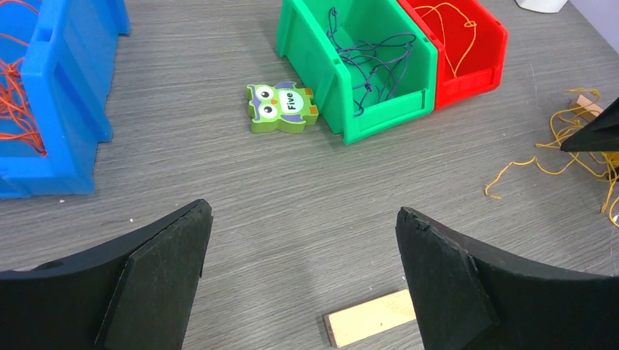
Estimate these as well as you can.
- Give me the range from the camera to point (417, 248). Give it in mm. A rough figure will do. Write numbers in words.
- One hundred twenty-one millimetres.
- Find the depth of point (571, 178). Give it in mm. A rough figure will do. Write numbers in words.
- Three hundred ninety-five millimetres.
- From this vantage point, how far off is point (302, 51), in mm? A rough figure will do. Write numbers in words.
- Three hundred thirty-two millimetres.
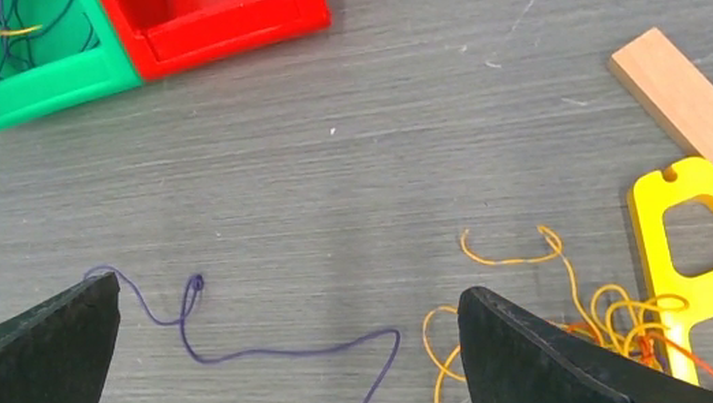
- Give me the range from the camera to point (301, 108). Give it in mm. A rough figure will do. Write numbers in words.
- Three hundred fifty-seven millimetres.
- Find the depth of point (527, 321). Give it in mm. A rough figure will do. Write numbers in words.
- One hundred seventeen millimetres.
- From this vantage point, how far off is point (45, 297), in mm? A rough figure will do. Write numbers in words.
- Three hundred sixty-four millimetres.
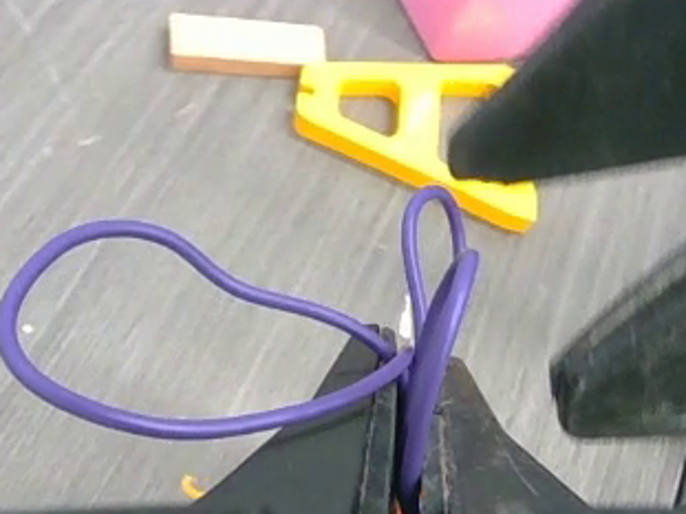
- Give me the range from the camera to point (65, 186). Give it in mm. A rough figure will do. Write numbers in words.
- Four hundred thirty-nine millimetres.
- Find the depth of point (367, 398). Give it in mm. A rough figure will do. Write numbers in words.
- One hundred fifteen millimetres.
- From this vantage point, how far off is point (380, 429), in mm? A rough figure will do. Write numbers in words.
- One hundred eight millimetres.
